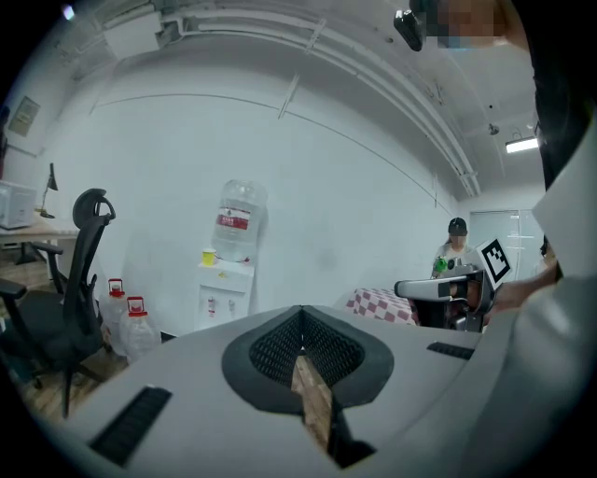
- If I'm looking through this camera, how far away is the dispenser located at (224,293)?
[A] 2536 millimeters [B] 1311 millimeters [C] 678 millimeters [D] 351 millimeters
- [C]
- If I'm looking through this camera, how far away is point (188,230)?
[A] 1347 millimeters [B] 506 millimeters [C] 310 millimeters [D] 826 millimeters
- [D]
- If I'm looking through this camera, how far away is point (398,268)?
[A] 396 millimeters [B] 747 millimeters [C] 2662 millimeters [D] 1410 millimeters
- [D]
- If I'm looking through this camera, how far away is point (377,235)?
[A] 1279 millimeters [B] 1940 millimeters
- [A]
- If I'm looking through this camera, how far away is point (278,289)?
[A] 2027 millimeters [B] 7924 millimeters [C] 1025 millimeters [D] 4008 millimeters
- [C]
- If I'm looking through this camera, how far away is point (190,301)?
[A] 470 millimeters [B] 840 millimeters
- [B]
